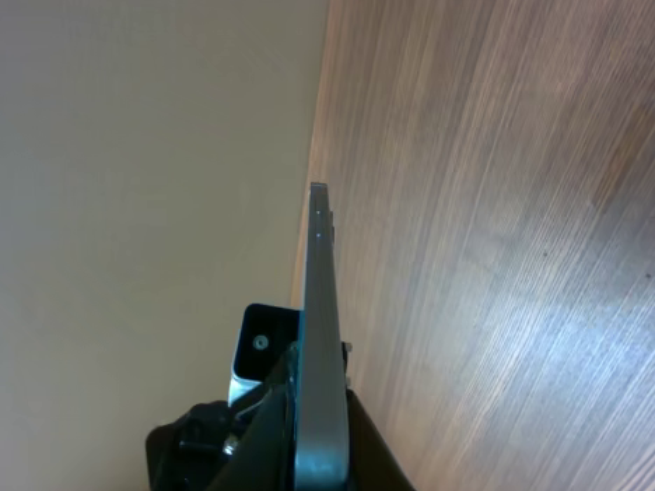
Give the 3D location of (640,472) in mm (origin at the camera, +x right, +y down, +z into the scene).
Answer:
(270, 196, 397)

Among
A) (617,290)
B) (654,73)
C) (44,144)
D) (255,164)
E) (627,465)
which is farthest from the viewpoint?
(255,164)

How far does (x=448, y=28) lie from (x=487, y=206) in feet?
0.585

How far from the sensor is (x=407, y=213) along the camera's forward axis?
541 millimetres

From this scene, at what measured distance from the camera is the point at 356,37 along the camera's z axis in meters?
0.542

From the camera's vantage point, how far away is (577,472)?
1.453ft

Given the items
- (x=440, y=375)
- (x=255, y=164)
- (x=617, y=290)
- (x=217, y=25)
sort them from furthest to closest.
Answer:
1. (x=255, y=164)
2. (x=440, y=375)
3. (x=217, y=25)
4. (x=617, y=290)

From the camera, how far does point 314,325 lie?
94mm

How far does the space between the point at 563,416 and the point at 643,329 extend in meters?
0.124

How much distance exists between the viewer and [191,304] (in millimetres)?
667

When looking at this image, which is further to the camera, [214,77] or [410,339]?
[410,339]

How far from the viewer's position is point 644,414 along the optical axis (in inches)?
15.07

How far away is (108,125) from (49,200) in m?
0.102

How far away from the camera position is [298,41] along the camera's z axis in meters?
0.568

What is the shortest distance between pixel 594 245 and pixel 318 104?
39.0 centimetres

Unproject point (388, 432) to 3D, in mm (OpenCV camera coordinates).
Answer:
(89, 276, 671)

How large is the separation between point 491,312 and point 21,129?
50.4cm

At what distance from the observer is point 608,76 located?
1.140ft

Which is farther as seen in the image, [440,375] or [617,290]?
[440,375]

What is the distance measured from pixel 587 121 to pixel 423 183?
18.1cm

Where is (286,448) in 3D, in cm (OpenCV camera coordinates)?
(-0.6, 3.1, 7.0)

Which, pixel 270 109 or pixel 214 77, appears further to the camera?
pixel 270 109

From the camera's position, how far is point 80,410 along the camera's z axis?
63.3 centimetres
